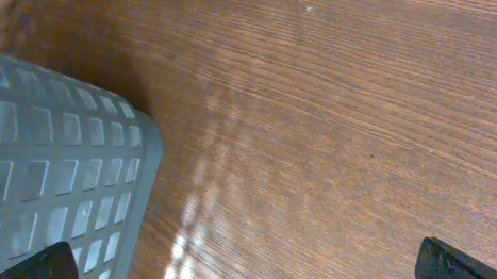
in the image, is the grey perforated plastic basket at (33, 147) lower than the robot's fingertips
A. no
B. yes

A

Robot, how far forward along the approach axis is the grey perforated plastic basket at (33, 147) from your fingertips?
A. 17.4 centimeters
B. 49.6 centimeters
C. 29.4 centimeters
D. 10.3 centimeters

D

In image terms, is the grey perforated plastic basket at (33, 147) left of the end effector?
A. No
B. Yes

B

